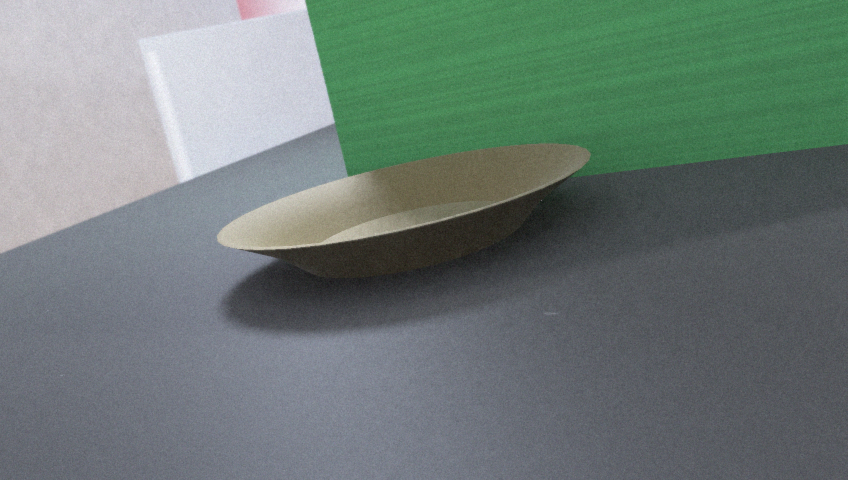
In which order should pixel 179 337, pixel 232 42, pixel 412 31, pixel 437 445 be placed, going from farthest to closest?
pixel 232 42
pixel 412 31
pixel 179 337
pixel 437 445

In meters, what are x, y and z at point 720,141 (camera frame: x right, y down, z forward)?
(0.125, -0.042, 0.333)

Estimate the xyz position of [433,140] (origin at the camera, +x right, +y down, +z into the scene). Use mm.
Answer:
(5, -50, 394)

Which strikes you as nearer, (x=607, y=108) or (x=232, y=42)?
(x=607, y=108)

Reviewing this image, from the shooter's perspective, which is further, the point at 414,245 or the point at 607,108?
the point at 607,108

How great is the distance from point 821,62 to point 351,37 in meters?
0.214

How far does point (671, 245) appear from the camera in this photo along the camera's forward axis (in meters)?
0.237

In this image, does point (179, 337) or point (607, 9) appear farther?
point (607, 9)

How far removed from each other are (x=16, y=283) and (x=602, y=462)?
0.377 meters

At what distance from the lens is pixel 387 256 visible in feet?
0.862

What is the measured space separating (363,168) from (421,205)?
0.238ft

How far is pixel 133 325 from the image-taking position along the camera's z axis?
0.283m

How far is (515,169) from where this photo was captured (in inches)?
13.49

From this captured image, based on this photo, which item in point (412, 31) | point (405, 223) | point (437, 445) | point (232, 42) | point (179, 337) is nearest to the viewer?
point (437, 445)

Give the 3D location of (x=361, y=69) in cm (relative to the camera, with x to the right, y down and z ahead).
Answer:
(-3.2, -8.6, 40.0)

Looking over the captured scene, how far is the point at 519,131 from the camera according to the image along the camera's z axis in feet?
1.221

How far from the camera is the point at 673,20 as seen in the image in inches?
12.87

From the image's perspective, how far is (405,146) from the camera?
402 millimetres

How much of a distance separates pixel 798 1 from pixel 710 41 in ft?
0.114

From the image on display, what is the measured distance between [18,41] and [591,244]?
11.941 ft

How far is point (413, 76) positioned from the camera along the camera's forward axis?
0.388 metres

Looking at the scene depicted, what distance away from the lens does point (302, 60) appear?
5.961 feet
